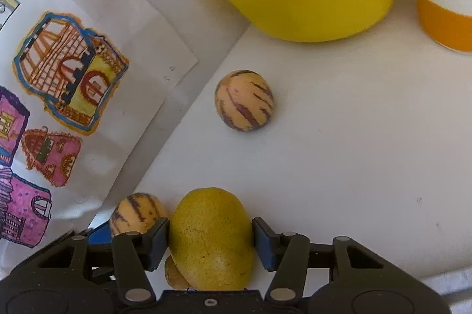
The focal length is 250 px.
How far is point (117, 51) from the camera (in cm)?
19.4
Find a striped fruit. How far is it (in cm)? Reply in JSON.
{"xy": [243, 95], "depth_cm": 17.7}
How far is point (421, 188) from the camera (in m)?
0.11
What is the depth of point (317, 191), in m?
0.15
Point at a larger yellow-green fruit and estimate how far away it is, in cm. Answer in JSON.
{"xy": [210, 241], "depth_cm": 11.8}
